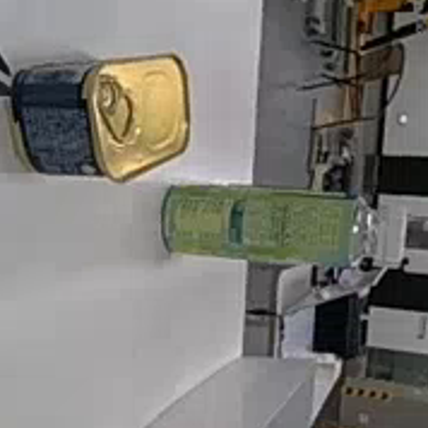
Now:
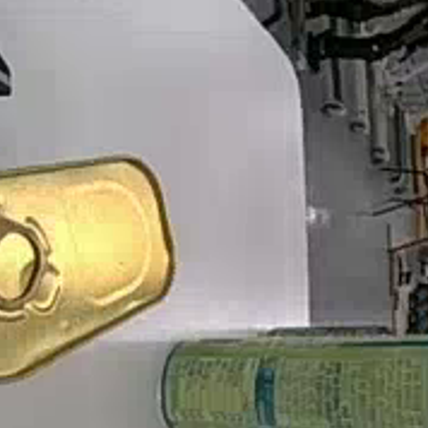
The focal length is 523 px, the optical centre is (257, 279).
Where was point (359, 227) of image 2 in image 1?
[287, 100]
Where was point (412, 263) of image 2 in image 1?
[331, 143]
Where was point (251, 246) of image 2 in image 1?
[218, 118]
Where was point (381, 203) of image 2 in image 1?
[311, 77]
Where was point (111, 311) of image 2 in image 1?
[158, 154]
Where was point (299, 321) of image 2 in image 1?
[245, 182]
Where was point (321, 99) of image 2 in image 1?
out of view
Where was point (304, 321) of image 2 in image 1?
[248, 182]
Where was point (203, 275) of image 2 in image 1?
hidden
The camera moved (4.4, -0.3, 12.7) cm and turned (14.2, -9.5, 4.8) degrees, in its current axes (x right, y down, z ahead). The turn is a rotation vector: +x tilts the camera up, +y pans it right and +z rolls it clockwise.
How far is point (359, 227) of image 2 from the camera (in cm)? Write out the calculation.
Same point in image 1: (287, 100)
Lens distortion: small
With the camera's turn undone = (287, 100) rotated by (-14.2, 9.5, -4.8) degrees = (363, 229)
Disparity in x = 363 - 359 = 4 px, too small to triangulate
Depth by eye ~ 386.5 cm
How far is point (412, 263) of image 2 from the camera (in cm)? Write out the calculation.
Same point in image 1: (331, 143)
Lens distortion: small
With the camera's turn undone = (331, 143) rotated by (-14.2, 9.5, -4.8) degrees = (412, 264)
Disparity in y = 264 - 263 = 1 px, too small to triangulate
Depth by eye ~ 483.6 cm
